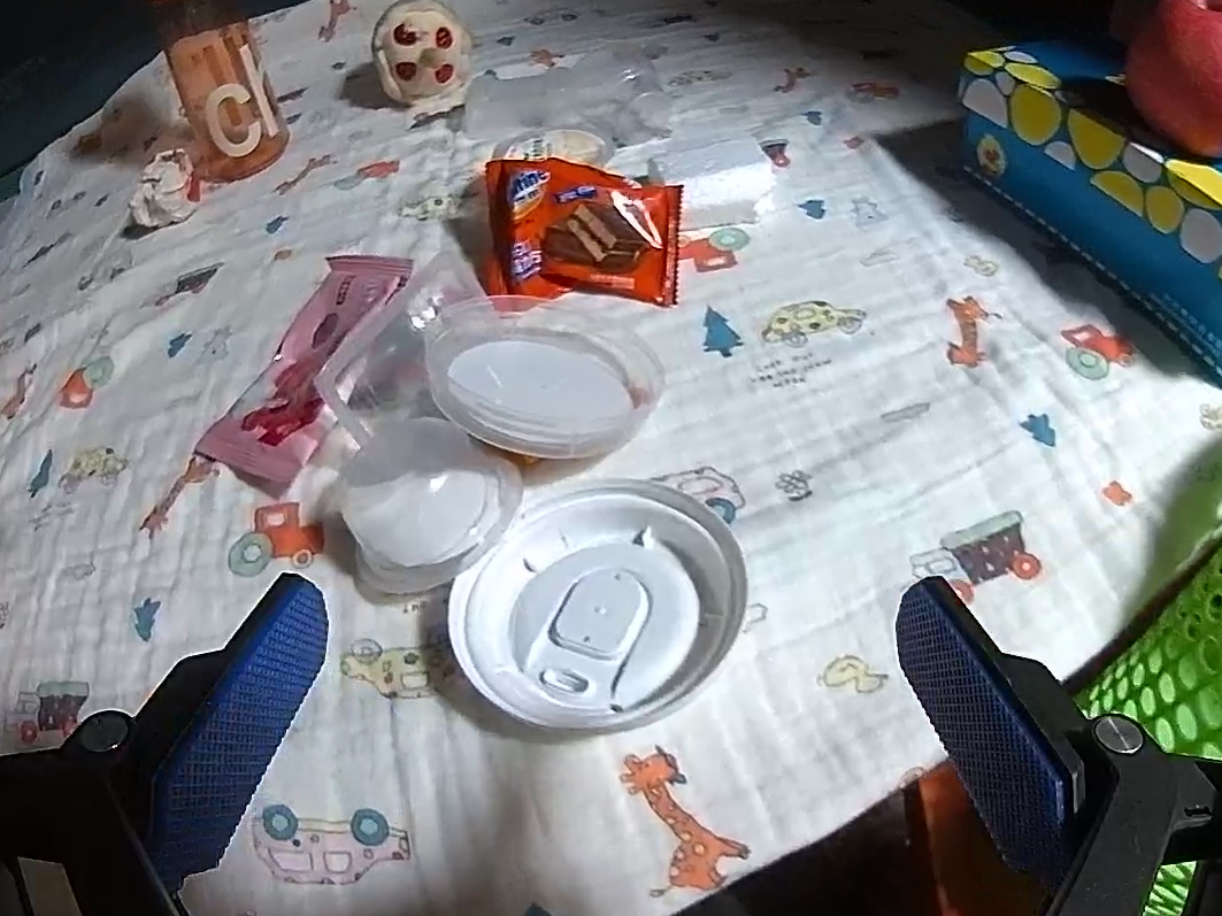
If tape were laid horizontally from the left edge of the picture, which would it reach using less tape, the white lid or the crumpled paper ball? The crumpled paper ball
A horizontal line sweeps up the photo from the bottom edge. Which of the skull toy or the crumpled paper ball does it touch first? The crumpled paper ball
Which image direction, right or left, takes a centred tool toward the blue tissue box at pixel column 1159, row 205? Right
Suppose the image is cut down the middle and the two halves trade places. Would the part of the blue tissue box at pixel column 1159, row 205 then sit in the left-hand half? Yes
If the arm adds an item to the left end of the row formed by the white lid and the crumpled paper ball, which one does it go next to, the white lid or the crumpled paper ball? The crumpled paper ball
